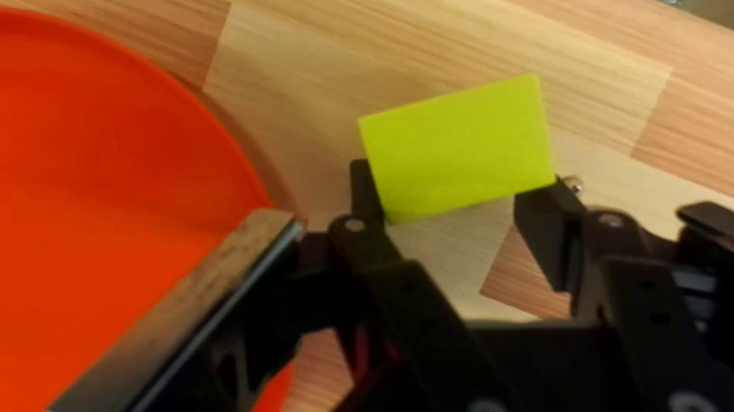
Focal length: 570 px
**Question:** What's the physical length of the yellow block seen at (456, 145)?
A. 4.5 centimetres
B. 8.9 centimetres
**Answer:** A

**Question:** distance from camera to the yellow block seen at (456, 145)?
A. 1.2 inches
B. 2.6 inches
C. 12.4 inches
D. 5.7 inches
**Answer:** D

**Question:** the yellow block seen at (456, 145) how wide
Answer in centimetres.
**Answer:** 2.8 centimetres

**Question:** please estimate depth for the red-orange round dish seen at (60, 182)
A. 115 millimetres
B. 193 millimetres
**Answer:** B

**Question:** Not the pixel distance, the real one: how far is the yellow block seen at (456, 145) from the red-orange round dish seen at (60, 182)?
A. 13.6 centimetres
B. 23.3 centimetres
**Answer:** A

